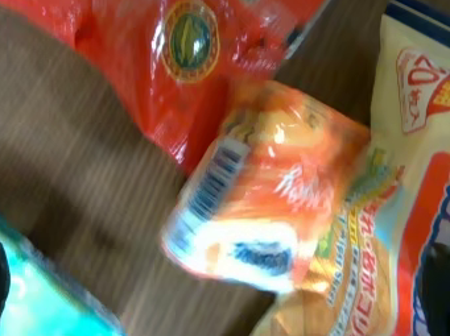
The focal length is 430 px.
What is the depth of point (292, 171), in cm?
14.5
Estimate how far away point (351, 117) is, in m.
0.204
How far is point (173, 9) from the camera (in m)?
0.149
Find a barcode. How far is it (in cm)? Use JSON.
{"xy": [225, 166], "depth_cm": 14.1}
